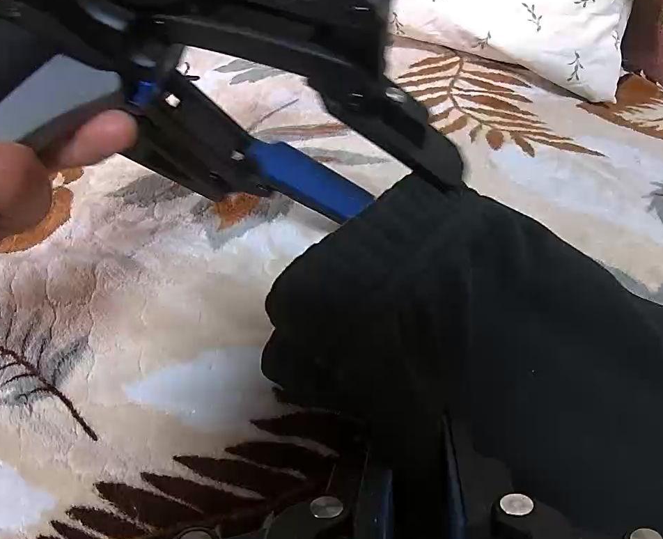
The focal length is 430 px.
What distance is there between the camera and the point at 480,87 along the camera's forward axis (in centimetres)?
29.9

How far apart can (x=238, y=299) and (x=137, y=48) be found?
0.11m

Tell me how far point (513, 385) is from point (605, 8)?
0.33 m

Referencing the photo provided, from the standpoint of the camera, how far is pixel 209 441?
13.6 cm

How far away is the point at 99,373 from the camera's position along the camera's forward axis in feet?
0.52

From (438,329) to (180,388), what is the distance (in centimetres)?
9.9

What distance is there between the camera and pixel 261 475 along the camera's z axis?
12.6 cm

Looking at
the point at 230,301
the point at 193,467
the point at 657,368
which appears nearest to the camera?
the point at 657,368

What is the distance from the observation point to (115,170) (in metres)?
0.27

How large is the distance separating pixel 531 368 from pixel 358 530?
0.07 meters

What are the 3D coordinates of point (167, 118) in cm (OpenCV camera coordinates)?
(-6.2, -5.6, 14.4)

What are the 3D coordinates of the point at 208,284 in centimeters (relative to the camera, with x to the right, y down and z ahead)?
(-5.4, 0.6, 18.3)

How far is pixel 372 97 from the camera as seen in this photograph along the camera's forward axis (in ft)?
0.38

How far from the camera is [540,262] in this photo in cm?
12.1

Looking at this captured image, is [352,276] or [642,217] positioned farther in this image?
[642,217]

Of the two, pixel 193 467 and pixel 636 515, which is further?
pixel 193 467

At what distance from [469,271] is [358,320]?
1.40 inches

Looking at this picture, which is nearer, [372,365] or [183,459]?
[372,365]

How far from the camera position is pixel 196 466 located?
0.425 feet

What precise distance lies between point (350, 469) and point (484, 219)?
8.4 cm

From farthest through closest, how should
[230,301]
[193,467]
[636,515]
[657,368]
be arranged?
[230,301] > [193,467] > [657,368] > [636,515]

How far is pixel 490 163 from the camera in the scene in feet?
0.76

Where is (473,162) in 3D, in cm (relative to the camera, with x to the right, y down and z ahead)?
(7.9, -6.3, 23.2)
